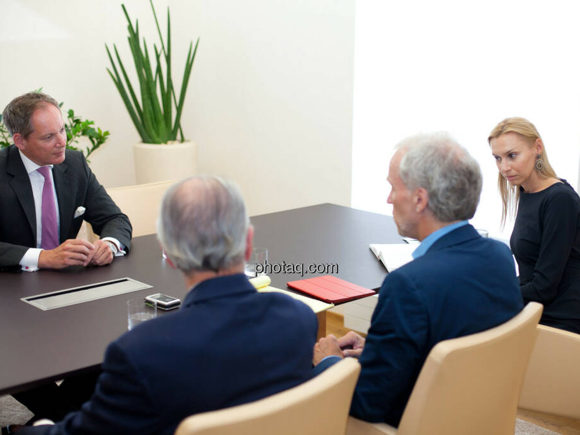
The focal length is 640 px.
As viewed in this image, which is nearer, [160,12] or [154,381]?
[154,381]

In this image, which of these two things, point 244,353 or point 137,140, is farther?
point 137,140

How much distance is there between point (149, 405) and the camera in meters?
1.10

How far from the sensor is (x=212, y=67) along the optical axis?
208 inches

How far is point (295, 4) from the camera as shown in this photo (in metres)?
4.52

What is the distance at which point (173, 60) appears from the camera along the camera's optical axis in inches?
221

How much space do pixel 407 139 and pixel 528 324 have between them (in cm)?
55

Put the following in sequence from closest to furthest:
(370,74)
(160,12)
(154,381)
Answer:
(154,381) < (370,74) < (160,12)

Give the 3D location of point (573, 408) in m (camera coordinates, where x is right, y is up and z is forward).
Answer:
(0.98, -0.66, 2.18)

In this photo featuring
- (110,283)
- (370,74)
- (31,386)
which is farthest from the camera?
(370,74)

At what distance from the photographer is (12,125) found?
266cm

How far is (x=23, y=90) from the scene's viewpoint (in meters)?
4.87

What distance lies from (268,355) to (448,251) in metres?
0.55

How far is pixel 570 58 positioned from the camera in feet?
10.3

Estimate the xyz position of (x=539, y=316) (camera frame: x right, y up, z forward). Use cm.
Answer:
(62, -24, 156)

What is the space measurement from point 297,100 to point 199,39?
1.19 metres

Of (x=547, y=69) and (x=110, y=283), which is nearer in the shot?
(x=110, y=283)

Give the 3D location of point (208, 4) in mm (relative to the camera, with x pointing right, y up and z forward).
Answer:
(-660, 1730, 5175)

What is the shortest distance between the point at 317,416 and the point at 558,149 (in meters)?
2.54

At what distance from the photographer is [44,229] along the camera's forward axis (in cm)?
276

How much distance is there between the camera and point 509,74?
3.43 meters

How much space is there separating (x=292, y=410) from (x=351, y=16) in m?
3.49

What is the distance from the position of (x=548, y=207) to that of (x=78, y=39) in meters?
4.09
